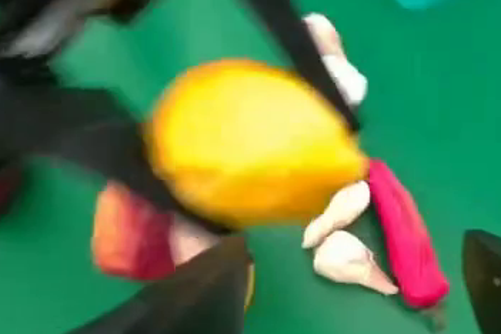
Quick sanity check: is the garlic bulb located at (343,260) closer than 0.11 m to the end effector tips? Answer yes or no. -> No.
